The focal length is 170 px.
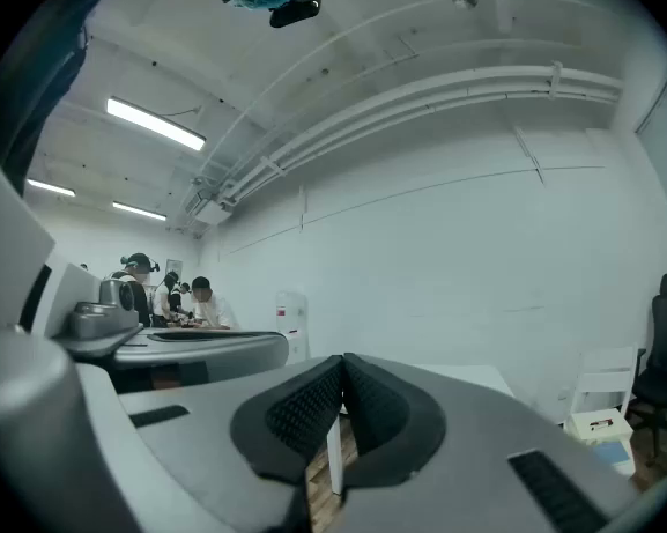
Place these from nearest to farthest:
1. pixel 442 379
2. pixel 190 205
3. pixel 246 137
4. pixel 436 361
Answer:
pixel 442 379, pixel 436 361, pixel 246 137, pixel 190 205

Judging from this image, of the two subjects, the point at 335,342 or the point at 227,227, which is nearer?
the point at 335,342

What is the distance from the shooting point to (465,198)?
112.5 centimetres

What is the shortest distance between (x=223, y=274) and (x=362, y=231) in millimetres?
3050

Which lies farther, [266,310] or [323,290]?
[266,310]

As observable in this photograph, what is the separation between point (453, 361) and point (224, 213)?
3.940m

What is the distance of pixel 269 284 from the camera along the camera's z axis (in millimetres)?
2310

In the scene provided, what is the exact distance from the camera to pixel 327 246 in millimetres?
1834

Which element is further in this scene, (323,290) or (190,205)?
(190,205)

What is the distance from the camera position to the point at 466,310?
1036 millimetres

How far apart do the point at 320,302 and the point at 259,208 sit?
202.6 centimetres

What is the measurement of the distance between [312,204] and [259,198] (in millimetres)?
1374

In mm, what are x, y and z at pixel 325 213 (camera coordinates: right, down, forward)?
(-94, -599, 1921)

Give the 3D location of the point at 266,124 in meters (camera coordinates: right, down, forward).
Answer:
(-0.964, -1.995, 1.994)

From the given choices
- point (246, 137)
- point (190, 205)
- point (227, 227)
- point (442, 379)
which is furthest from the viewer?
point (227, 227)

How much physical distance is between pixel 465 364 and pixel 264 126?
11.428ft

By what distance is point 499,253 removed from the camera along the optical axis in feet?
3.101

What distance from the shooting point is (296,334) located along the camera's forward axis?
1751 mm

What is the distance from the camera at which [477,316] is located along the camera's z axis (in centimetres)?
98.2

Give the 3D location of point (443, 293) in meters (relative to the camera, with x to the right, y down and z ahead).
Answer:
(0.814, 0.198, 1.152)

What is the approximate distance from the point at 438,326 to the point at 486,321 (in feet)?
1.139

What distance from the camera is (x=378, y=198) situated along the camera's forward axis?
1571 mm

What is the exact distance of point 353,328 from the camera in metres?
1.532
